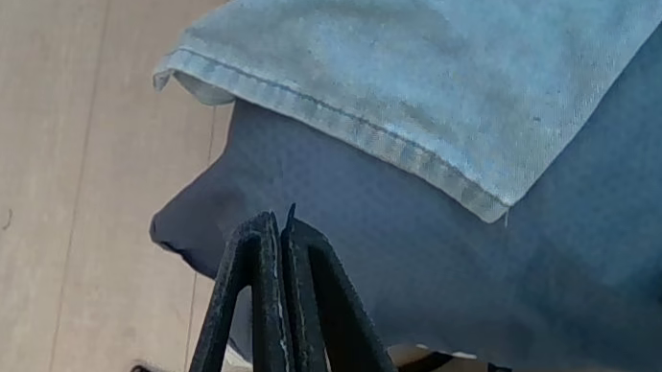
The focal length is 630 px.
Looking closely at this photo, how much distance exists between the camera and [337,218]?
1.353 ft

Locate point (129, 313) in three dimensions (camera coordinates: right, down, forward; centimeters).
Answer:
(-33.8, 21.3, 100.0)

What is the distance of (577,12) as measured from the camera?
390mm

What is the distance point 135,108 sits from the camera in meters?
1.130

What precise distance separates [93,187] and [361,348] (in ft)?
3.516

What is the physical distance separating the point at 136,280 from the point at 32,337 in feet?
0.676

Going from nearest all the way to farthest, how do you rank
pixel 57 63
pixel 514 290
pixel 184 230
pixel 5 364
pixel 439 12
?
pixel 439 12, pixel 514 290, pixel 184 230, pixel 5 364, pixel 57 63

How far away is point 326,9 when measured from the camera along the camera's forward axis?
0.382 metres

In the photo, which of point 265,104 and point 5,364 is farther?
point 5,364

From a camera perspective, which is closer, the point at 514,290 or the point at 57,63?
the point at 514,290

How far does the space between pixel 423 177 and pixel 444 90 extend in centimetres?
5.3

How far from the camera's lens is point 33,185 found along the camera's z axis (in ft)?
3.541

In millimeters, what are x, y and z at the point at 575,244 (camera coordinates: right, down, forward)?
(146, 37, 411)

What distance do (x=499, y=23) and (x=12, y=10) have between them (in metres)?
1.120

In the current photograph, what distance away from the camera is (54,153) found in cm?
110.1

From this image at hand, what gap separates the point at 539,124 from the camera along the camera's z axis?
1.221ft

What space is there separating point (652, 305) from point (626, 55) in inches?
6.79

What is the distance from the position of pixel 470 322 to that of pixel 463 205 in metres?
0.148

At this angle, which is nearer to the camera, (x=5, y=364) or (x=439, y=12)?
(x=439, y=12)

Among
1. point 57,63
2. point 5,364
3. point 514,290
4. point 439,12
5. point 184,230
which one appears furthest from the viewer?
point 57,63

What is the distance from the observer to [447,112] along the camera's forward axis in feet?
1.225

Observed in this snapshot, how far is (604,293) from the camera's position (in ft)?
1.455

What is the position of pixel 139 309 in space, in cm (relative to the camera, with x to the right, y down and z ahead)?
(-32.0, 20.5, 100.3)
